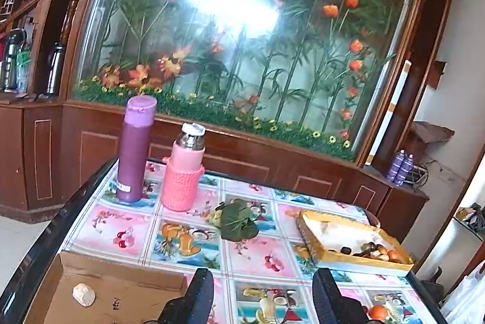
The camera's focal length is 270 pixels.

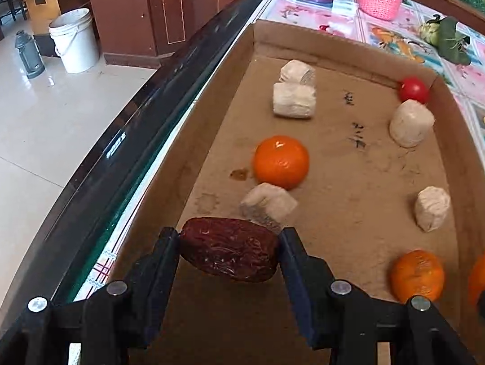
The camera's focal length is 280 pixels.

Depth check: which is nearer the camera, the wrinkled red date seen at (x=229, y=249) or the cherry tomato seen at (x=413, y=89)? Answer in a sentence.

The wrinkled red date is closer to the camera.

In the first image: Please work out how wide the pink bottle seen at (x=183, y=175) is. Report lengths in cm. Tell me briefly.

Something like 8.4 cm.

